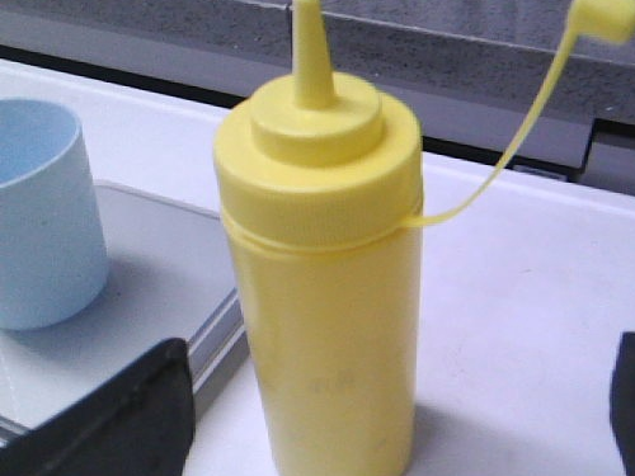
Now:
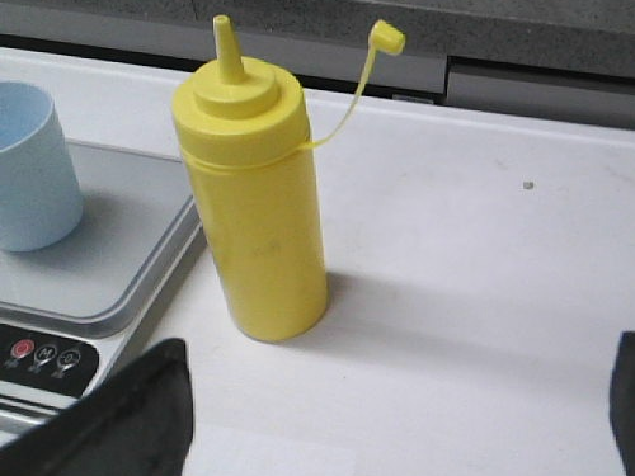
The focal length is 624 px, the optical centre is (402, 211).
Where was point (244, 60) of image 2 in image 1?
[336, 76]
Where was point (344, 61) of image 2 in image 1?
[461, 119]
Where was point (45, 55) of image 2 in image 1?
[123, 87]
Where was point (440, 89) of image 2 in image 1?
[576, 162]
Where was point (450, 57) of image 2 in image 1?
[598, 122]
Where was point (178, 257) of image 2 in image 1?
[217, 353]
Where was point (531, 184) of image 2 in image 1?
out of view
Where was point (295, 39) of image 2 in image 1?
[404, 88]
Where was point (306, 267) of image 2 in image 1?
[391, 409]
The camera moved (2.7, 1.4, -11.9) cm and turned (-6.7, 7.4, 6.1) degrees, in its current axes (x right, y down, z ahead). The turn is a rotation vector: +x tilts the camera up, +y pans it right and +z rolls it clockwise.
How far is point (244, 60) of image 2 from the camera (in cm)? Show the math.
Match in image 1: (336, 76)
Lens distortion: small
With the camera's turn undone = (336, 76) rotated by (6.7, -7.4, -6.1) degrees = (230, 6)
Parallax in y = 6 − 60 = -54 px
Pixels from centre = 6 − 211 = -205 px
Depth = (focal length × move down − pixels from centre × move ahead) ÷ parallax = (624 × 1.4 − (-205) × (-11.9)) ÷ (-54) = (873.6 − 2439.5) ÷ (-54) = -1565.9 ÷ (-54) = 29.0 cm
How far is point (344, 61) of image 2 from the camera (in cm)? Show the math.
Match in image 1: (461, 119)
Lens distortion: small
With the camera's turn undone = (461, 119) rotated by (6.7, -7.4, -6.1) degrees = (366, 42)
Parallax in x = 366 − 344 = 22 px
Pixels from centre = 366 − 402 = -36 px
Depth = (focal length × move right − pixels from centre × move ahead) ÷ parallax = (624 × 2.7 − (-36) × (-11.9)) ÷ 22 = (1684.8 − 428.4) ÷ 22 = 1256.4 ÷ 22 = 57.1 cm
